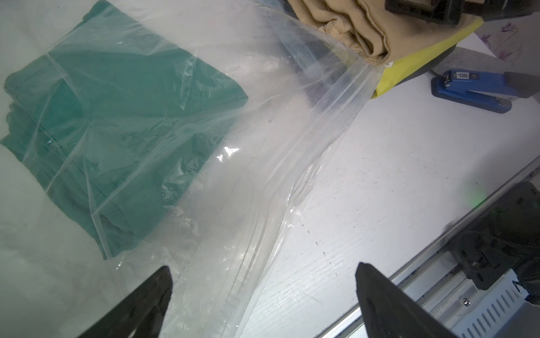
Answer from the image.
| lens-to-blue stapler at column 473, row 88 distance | 33.9 centimetres. |
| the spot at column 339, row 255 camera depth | 27.4 centimetres. |
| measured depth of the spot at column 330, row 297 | 25.9 centimetres. |
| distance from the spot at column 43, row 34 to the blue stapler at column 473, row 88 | 74.9 centimetres. |
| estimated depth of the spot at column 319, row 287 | 26.1 centimetres. |
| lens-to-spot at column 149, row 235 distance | 25.5 centimetres. |
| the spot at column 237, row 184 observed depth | 28.3 centimetres. |
